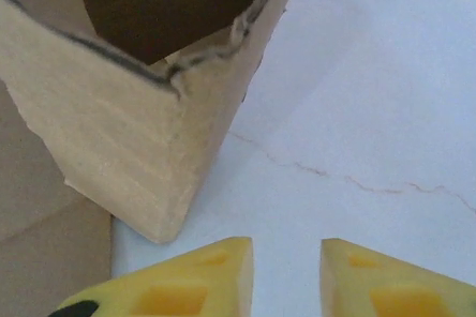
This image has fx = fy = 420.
the plain brown cardboard paper box at (24, 241) lateral side: left
the plain brown cardboard paper box at (24, 241) camera depth: 0.164 m
